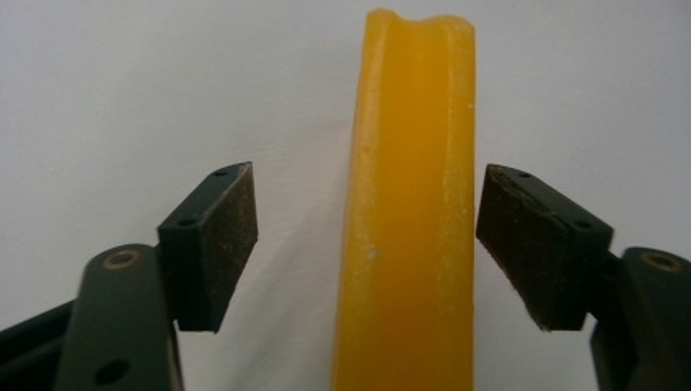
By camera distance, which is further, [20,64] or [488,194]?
[20,64]

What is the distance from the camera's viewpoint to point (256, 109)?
156 millimetres

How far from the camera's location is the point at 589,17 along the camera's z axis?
168 millimetres

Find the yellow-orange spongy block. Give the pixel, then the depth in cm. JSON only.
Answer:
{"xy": [413, 212], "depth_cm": 8.0}

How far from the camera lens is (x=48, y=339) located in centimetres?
6.2

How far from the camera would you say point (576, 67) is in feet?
0.533

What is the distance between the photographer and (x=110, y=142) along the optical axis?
0.152 m

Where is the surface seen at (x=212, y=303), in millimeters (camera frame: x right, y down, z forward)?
(-29, 24, 76)

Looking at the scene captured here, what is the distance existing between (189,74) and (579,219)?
0.516ft

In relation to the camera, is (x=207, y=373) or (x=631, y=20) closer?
(x=207, y=373)

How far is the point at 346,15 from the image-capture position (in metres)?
0.165

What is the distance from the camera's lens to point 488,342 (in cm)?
13.8

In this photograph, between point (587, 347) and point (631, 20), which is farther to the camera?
point (631, 20)

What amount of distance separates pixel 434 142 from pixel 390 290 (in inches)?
1.41

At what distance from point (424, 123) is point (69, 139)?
6.07 inches

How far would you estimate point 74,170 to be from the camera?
0.149 metres

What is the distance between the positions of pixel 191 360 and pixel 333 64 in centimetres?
13.7

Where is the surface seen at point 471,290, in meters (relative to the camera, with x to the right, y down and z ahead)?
(0.028, 0.021, 0.078)
